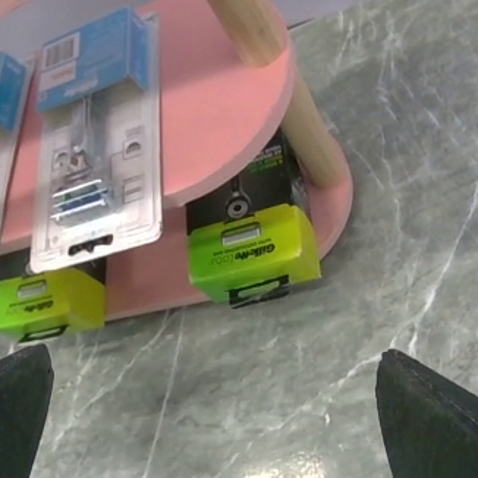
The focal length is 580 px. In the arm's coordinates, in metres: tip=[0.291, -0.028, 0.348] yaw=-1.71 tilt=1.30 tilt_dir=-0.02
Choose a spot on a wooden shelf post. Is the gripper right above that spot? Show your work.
Wooden shelf post: pixel (255, 28)
Going straight down, the gripper lands at: (411, 476)
Error right in the picture ≈ -0.029 m
Error up in the picture ≈ 0.241 m
Picture right, in the arm's axes = (cos(yaw), sin(yaw)) = (cos(-1.71), sin(-1.71)) = (-0.139, -0.990)
Picture up, in the arm's axes = (-sin(yaw), cos(yaw)) = (0.990, -0.139)
Move = error right × picture right + error up × picture up = -0.029 × (-0.139, -0.990) + 0.241 × (0.990, -0.139) = (0.243, -0.005) m
Target = tip + move = (0.291, -0.028) + (0.243, -0.005) = (0.534, -0.033) m
Length of the move = √(0.243² + (-0.005)²) = 0.243 m
Lined up (within 0.02 m)? 0.243 ≥ 0.02, so no
